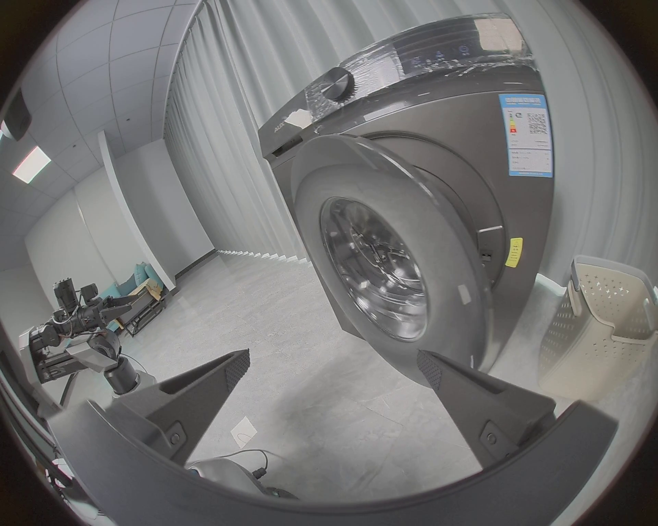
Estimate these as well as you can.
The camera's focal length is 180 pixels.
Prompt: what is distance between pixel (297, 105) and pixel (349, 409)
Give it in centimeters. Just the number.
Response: 85.3

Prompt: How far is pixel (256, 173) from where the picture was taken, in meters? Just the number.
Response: 1.289

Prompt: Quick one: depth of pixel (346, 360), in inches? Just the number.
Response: 26.0

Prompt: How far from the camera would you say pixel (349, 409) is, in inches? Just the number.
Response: 19.3

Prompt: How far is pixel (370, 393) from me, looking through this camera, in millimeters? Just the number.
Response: 516

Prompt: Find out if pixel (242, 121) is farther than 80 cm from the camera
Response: yes

